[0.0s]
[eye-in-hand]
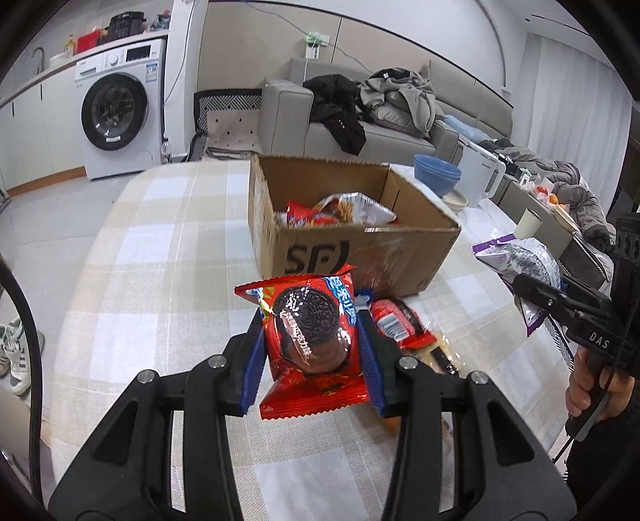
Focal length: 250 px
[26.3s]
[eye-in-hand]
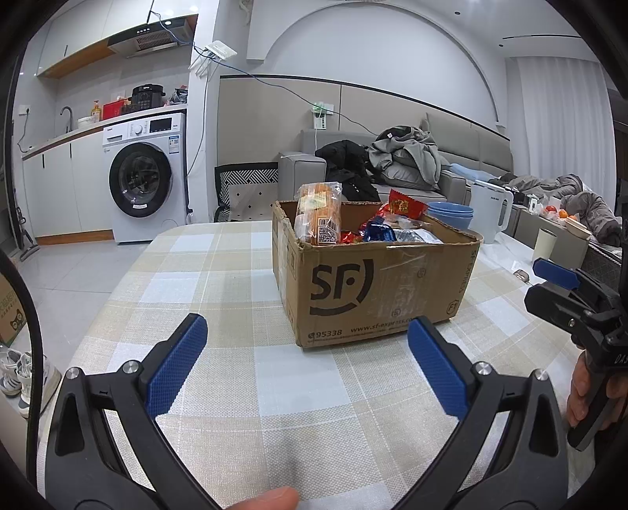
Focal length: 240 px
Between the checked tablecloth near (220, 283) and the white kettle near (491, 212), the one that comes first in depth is the checked tablecloth.
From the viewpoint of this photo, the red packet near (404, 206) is 33.4 centimeters away.
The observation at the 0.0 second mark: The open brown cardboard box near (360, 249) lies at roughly 21.1 centimeters from the camera.
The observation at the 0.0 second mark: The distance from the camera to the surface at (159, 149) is 134.7 centimeters.
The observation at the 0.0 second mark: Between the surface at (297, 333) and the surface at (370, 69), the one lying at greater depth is the surface at (370, 69).
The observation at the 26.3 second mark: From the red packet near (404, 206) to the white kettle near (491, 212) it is 95.8 centimeters.
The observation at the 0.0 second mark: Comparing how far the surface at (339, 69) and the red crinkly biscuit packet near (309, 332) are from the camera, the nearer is the red crinkly biscuit packet near (309, 332).
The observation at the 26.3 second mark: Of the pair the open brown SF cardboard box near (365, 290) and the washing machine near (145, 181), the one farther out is the washing machine.
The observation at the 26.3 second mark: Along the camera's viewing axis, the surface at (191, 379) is 19.5 centimeters out.
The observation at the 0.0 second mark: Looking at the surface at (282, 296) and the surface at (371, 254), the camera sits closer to the surface at (282, 296).
